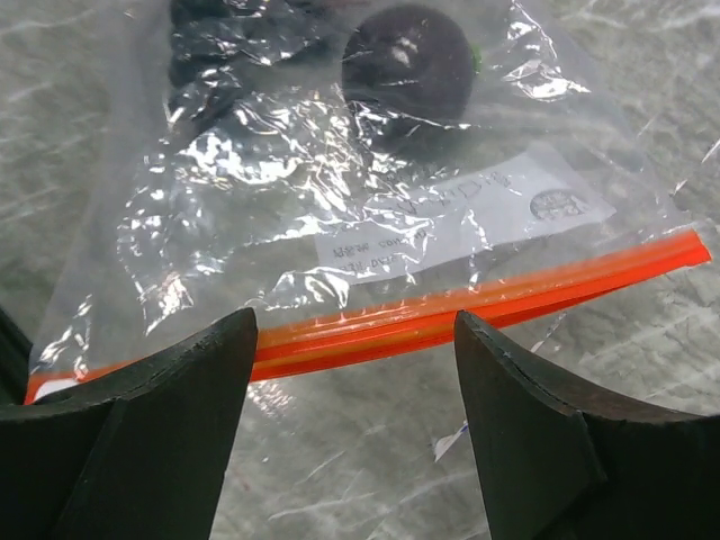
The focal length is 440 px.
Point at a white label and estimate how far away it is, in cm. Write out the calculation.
Location: (413, 231)
Edge pixels: (317, 252), (581, 179)
Size in pixels = sqrt((581 - 317)^2 + (252 - 179)^2) = 274 px
Actual size ≈ 15.3 cm
Distance from the camera = focal length * actual size / size in pixels = 440 * 15.3 / 274 = 24.6 cm
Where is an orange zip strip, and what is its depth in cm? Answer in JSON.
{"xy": [411, 325], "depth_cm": 15.6}
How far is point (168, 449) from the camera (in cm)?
8.6
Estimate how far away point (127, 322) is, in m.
0.236
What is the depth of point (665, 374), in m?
0.227
